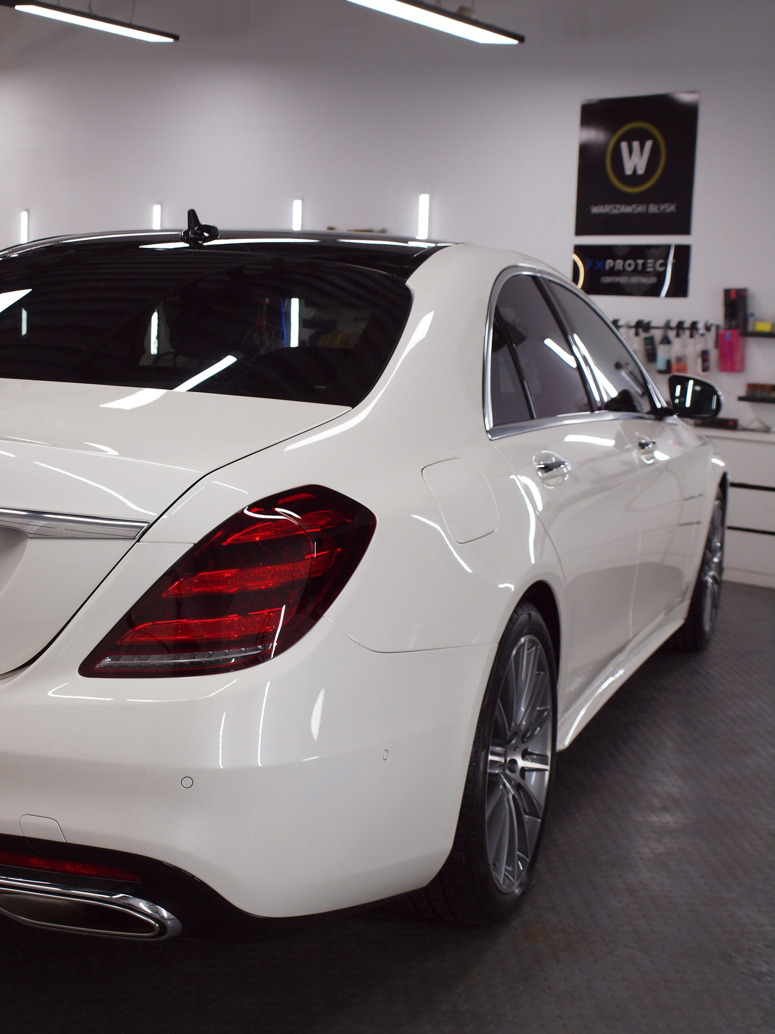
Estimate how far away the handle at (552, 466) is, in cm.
307.1
